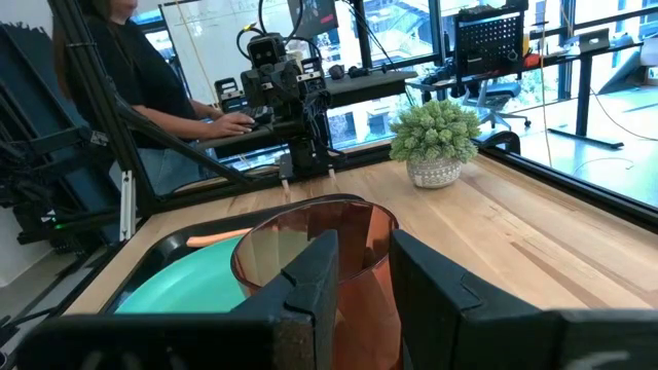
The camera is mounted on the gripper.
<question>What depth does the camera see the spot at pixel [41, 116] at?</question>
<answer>Approximately 2.39 m.</answer>
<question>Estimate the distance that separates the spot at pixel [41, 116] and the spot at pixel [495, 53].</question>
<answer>Approximately 3.19 m.</answer>
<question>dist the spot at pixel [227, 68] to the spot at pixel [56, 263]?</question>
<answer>Approximately 2.08 m.</answer>
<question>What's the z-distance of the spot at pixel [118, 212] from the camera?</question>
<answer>Approximately 0.76 m.</answer>
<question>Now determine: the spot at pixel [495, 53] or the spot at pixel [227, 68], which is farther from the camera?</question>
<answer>The spot at pixel [227, 68].</answer>
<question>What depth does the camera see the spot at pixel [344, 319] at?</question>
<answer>Approximately 0.14 m.</answer>
